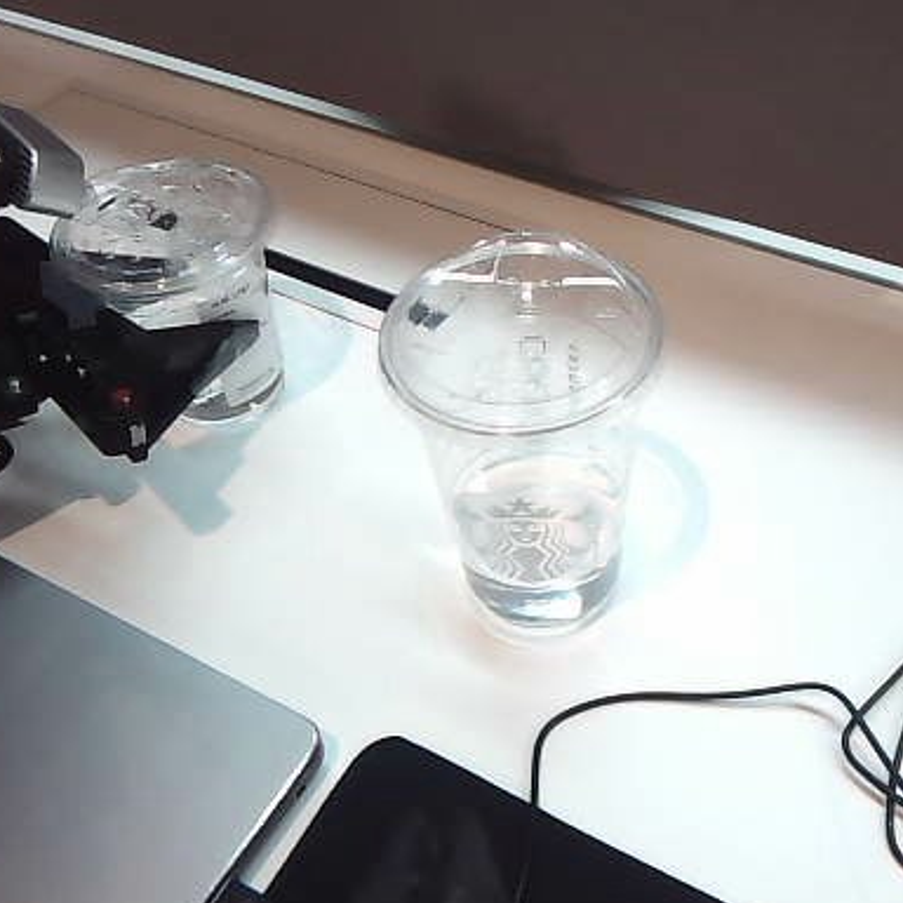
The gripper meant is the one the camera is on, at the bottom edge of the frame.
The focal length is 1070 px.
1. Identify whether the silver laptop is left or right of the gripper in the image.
Left
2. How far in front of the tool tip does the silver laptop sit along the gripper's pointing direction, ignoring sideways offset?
0.201 meters
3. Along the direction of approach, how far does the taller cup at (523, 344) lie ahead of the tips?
0.254 meters
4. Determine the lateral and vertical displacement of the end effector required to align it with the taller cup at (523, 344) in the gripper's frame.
Left: 0.004 meters; down: 0.073 meters
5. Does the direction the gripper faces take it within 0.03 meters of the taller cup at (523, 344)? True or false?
False
